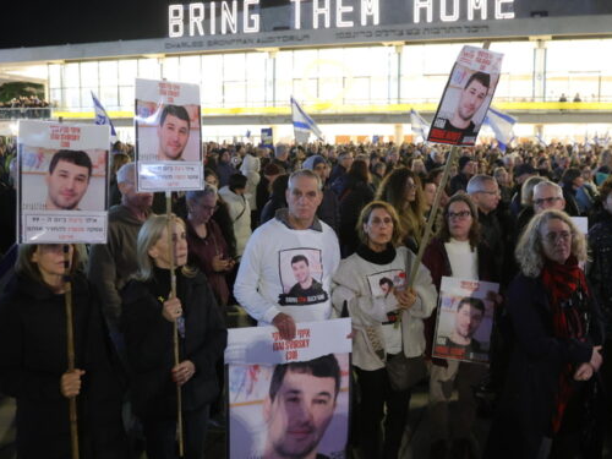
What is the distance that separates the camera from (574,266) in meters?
3.84

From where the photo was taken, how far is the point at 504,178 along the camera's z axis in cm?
968

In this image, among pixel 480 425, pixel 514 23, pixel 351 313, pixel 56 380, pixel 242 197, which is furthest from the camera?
pixel 514 23

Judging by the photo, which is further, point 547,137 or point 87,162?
point 547,137

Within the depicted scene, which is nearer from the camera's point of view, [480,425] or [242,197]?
[480,425]

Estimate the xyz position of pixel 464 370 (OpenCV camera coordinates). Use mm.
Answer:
(1103, 980, 4434)

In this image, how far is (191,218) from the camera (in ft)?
18.1

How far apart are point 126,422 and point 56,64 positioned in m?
53.6

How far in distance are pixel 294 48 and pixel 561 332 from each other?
43.9 metres

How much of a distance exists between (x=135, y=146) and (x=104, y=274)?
1366 mm

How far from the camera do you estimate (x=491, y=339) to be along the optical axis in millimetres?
4494

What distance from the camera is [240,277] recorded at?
420 centimetres

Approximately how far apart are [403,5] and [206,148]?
3195 centimetres

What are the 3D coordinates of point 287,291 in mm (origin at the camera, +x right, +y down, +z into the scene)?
(-118, 397, 4142)

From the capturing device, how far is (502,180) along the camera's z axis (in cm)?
965

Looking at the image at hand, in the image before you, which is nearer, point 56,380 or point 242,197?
point 56,380

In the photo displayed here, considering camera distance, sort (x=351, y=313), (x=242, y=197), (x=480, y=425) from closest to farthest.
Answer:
1. (x=351, y=313)
2. (x=480, y=425)
3. (x=242, y=197)

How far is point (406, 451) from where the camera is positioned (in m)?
4.87

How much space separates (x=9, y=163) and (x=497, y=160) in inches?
431

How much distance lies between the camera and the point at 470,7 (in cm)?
4244

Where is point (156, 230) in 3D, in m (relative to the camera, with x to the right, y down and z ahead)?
(-0.86, 0.01, 3.85)

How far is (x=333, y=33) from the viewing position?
142 ft

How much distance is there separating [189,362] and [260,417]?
57 centimetres
